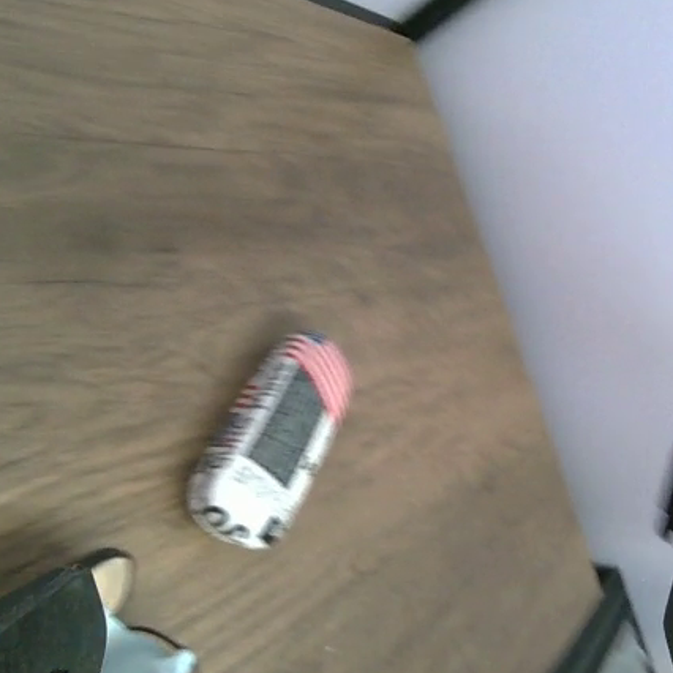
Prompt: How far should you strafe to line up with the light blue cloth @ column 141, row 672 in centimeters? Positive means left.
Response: +11.3

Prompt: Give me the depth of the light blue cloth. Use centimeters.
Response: 28.7

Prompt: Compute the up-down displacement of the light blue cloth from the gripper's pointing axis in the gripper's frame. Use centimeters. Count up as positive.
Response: -17.5

